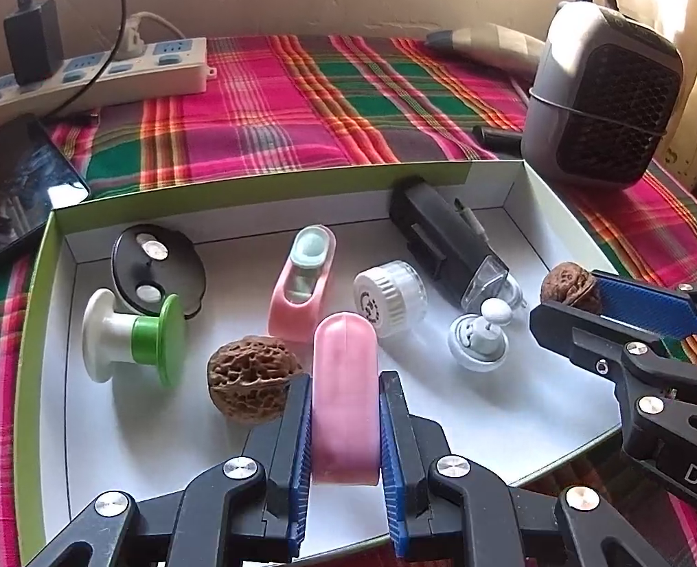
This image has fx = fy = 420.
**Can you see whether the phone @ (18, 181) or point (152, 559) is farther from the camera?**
the phone @ (18, 181)

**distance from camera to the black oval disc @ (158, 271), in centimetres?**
approximately 15.6cm

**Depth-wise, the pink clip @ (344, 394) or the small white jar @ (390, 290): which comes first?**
the pink clip

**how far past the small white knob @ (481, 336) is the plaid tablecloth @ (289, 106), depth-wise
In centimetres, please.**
approximately 14.0cm

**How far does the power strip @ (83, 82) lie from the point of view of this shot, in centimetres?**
approximately 25.3cm

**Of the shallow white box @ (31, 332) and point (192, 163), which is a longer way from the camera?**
point (192, 163)

